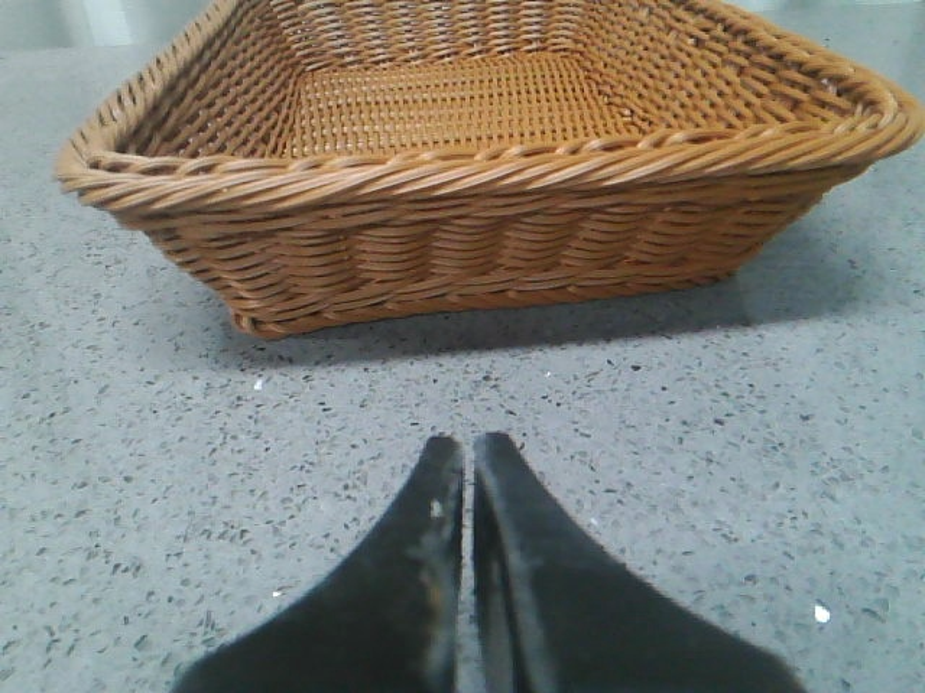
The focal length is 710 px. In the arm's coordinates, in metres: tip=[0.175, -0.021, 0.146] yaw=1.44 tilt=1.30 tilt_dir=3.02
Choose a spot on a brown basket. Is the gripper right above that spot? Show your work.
Brown basket: at (349, 159)
Spot straight below the gripper: (459, 659)
Gap right in the image ≈ -0.029 m
Gap up in the image ≈ 0.095 m
Image right, in the arm's axes = (cos(yaw), sin(yaw)) = (cos(1.44), sin(1.44)) = (0.130, 0.991)
Image up, in the arm's axes = (-sin(yaw), cos(yaw)) = (-0.991, 0.130)
Move = gap right × image right + gap up × image up = -0.029 × (0.130, 0.991) + 0.095 × (-0.991, 0.130) = (-0.098, -0.016) m
New position = tip + move = (0.175, -0.021) + (-0.098, -0.016) = (0.077, -0.037) m
Distance to move = √((-0.098)² + (-0.016)²) = 0.099 m
Lined up (within 0.02 m)? 0.099 ≥ 0.02, so no
